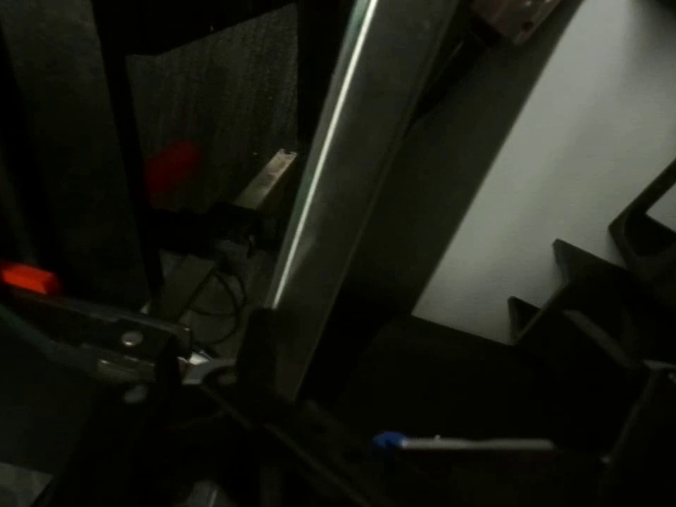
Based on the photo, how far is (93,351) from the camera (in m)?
0.211

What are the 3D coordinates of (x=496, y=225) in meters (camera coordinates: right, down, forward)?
(0.066, -0.012, 0.218)

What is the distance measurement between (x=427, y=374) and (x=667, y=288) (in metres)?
0.096

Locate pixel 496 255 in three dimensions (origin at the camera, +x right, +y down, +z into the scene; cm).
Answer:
(6.8, 0.1, 22.5)

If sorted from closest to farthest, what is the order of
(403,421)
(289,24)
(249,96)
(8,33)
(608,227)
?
1. (8,33)
2. (608,227)
3. (403,421)
4. (289,24)
5. (249,96)

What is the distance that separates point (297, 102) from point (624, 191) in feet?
2.748

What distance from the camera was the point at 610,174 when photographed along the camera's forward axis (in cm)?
19.8

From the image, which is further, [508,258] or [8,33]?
[508,258]

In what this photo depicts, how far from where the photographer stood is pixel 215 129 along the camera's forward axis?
3.388 feet

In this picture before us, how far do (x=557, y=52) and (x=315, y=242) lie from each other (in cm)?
10.8

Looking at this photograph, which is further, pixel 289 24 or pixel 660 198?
pixel 289 24

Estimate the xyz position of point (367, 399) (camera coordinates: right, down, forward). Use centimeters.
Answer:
(1.3, 6.6, 23.4)

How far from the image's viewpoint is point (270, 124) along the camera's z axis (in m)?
1.010

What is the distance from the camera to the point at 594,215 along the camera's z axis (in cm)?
20.7

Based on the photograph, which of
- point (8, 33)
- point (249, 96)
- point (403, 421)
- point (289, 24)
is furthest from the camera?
point (249, 96)

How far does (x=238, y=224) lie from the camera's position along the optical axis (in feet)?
0.949

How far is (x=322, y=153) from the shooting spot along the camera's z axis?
0.136 m

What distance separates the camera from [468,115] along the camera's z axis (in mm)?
195

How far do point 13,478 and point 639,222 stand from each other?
10.382ft

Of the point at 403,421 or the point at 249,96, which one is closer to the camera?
the point at 403,421

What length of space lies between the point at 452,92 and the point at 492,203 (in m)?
0.049

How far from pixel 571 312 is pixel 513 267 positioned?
0.238 ft

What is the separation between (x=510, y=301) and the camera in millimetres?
235
